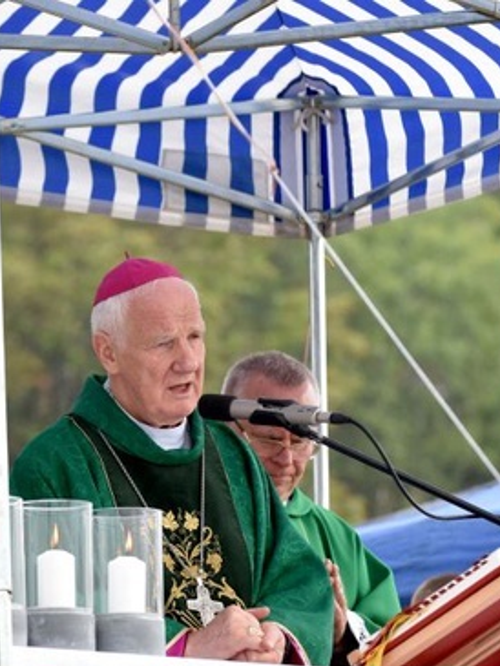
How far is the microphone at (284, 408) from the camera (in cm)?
864.8
